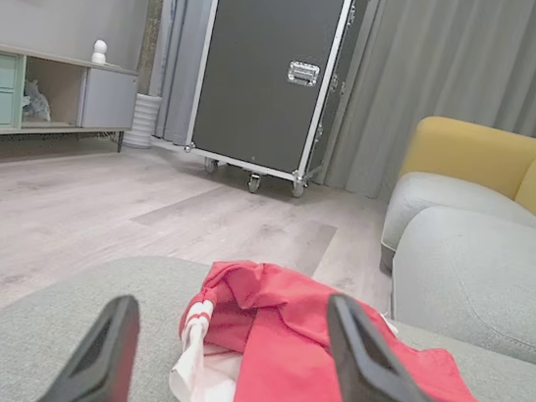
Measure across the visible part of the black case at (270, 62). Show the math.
Physical size: about 74.0 cm
Endpoints: (202, 50), (337, 75)
Apparent size = sqrt((337 - 202)^2 + (75 - 50)^2) = 137 px
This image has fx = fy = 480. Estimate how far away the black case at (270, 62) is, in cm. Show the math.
Distance = focal length * physical size / apparent size = 480 * 74.0 / 137 = 259.3 cm
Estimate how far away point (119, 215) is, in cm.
183.0
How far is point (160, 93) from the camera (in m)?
3.680
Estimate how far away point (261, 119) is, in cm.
263.0
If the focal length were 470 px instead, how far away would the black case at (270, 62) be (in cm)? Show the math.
Distance = focal length * physical size / apparent size = 470 * 74.0 / 137 = 253.9 cm
